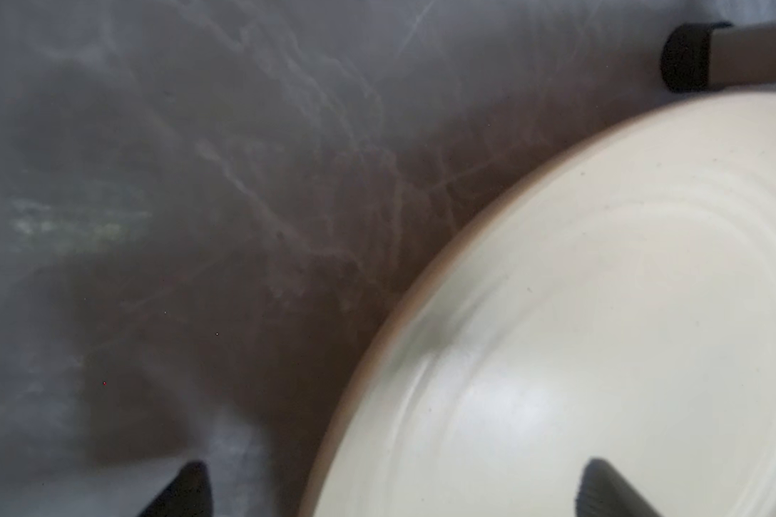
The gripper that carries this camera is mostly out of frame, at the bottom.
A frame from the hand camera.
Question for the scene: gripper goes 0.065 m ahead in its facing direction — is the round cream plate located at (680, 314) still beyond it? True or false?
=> false
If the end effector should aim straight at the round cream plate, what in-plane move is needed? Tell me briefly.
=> Just 0.077 m right and 0.008 m up.
